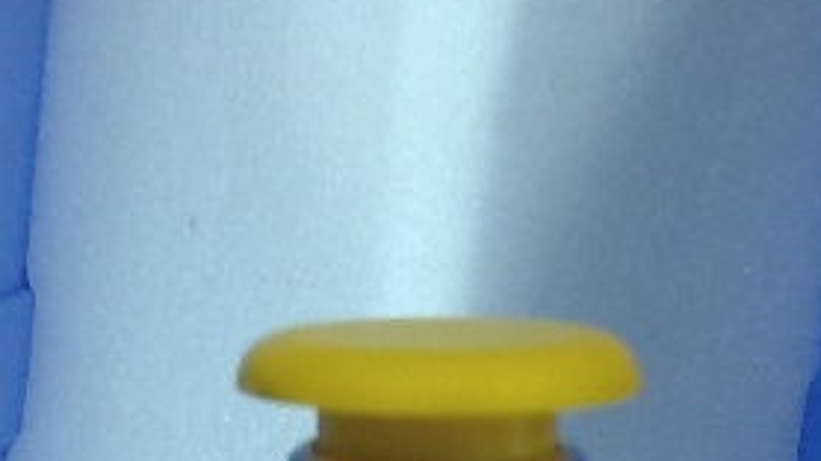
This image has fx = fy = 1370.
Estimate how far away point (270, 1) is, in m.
0.290
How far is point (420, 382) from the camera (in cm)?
12.8
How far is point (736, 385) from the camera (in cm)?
30.1
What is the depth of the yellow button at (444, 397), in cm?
13.8
